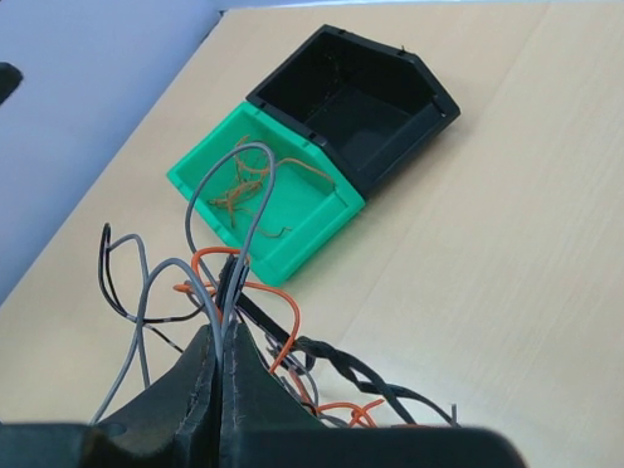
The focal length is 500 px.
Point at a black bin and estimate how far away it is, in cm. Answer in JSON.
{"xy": [356, 96], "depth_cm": 56.2}
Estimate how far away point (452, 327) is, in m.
0.386
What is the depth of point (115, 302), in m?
0.602
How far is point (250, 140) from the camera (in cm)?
55.4
